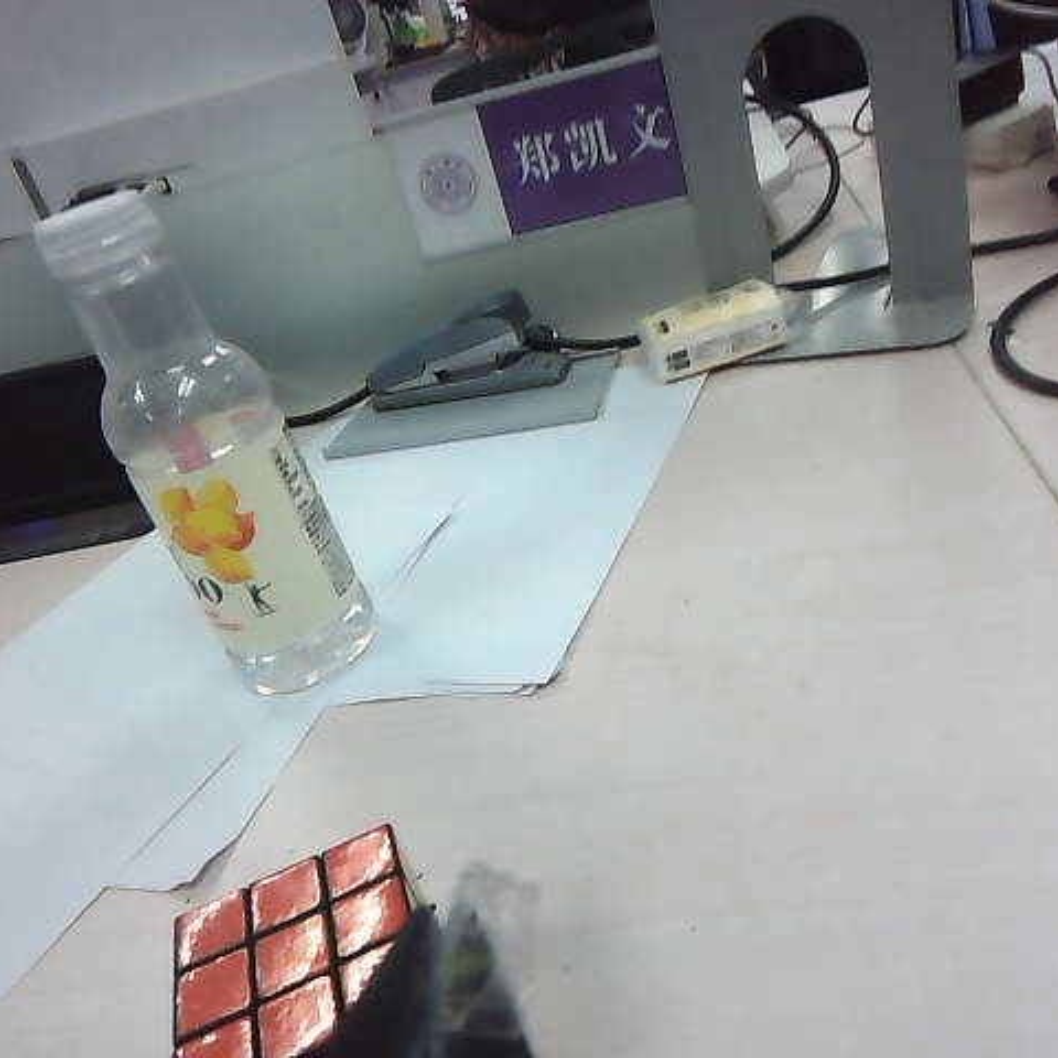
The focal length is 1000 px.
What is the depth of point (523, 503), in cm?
50.7
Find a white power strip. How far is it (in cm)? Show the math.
Pixel: (706, 331)
Edges: (644, 352), (782, 306)
Span in pixels = √((782 − 644)² + (352 − 306)²) = 145 px
Physical span ≈ 8.1 cm
Depth = focal length × physical span / span in pixels = 1000 × 8.1 / 145 = 55.9 cm
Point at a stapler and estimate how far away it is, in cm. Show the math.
Pixel: (481, 353)
Edges: (460, 316), (472, 394)
Span in pixels = √((472 − 460)² + (394 − 316)²) = 79 px
Physical span ≈ 4.9 cm
Depth = focal length × physical span / span in pixels = 1000 × 4.9 / 79 = 62.0 cm
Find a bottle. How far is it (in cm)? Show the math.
Pixel: (192, 413)
Edges: (72, 210), (336, 669)
Span in pixels = √((336 − 72)² + (669 − 210)²) = 530 px
Physical span ≈ 19.9 cm
Depth = focal length × physical span / span in pixels = 1000 × 19.9 / 530 = 37.5 cm
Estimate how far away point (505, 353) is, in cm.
63.2
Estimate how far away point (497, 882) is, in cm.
30.5
